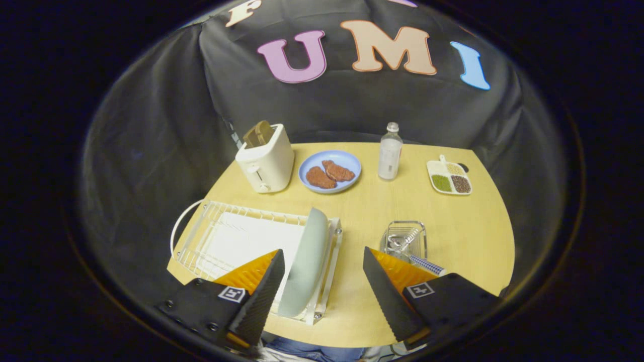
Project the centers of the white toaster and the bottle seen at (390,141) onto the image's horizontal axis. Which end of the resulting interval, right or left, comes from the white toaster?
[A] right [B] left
B
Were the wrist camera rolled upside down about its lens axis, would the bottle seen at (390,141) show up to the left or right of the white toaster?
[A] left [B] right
A
